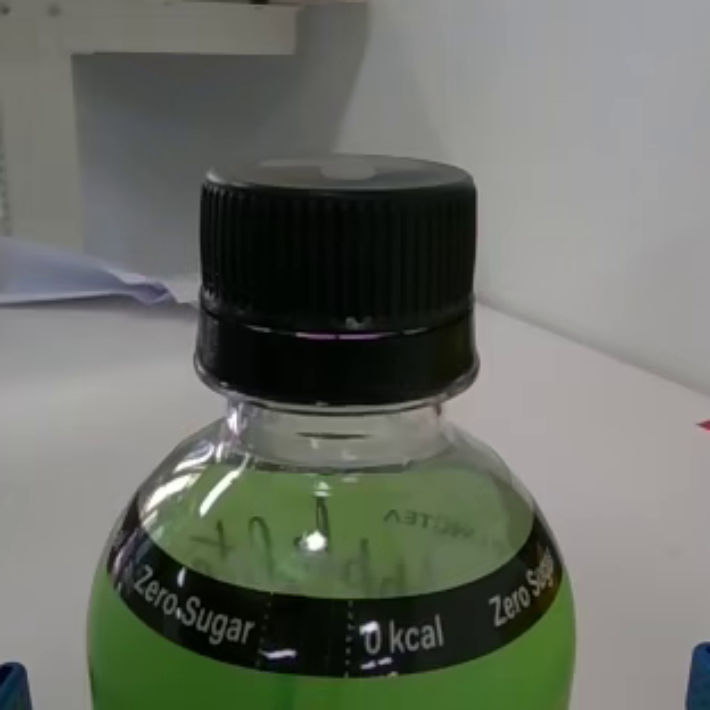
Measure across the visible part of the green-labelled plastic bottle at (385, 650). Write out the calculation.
Actual span ≈ 5.7 cm
Endpoints: (87, 650), (574, 650)
Span in pixels = 574 - 87 = 487 px
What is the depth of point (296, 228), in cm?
8.4
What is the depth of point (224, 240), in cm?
8.9
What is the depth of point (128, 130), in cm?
142.6
